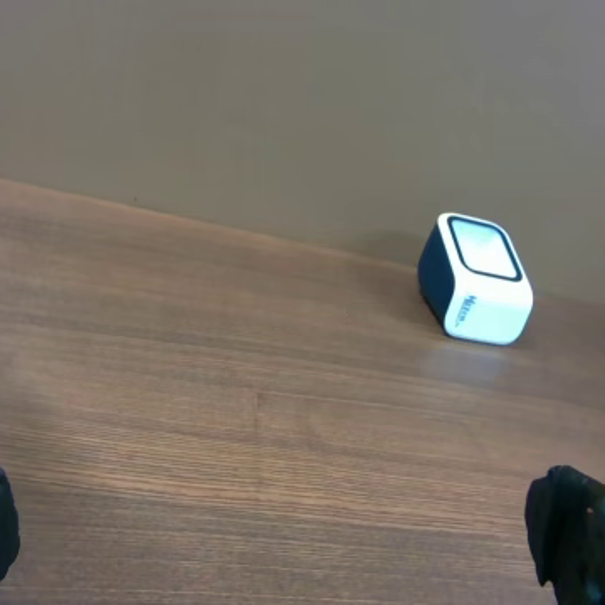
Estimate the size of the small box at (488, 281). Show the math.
Real size: about 11.5 cm
Edge pixels: (419, 268), (532, 290)
Size in pixels = sqrt((532 - 419)^2 + (290 - 268)^2) = 115 px
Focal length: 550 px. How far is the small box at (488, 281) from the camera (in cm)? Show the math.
Depth = focal length * real size / size in pixels = 550 * 11.5 / 115 = 55.0 cm
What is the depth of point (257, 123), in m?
0.573
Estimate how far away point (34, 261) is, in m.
0.459
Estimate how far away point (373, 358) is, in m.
0.471
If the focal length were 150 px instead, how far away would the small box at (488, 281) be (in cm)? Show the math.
Depth = focal length * real size / size in pixels = 150 * 11.5 / 115 = 15.0 cm
